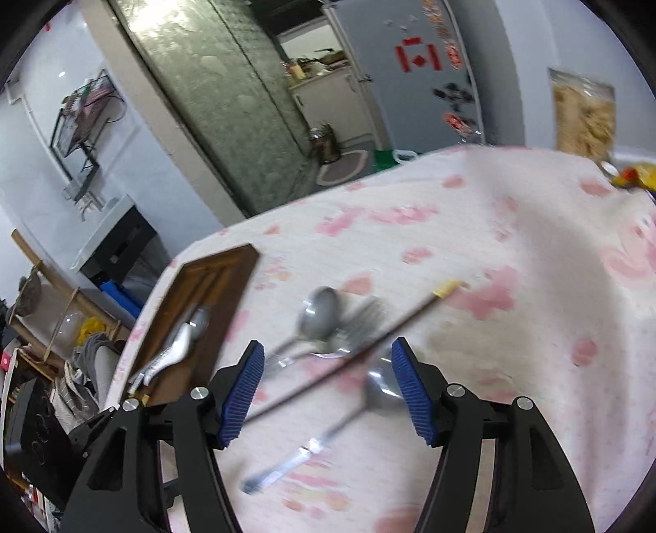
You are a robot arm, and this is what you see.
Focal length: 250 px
Could you check if the tray located at (242,263) is closer to the camera than 410 mm?
[A] No
[B] Yes
B
For my depth test, please say which of the spot at (220,90) and the chopstick located at (350,362) is the farther object.
[A] the spot at (220,90)
[B] the chopstick located at (350,362)
A
The spot at (497,183) is it farther from camera than the spot at (231,90)?
[A] No
[B] Yes
A
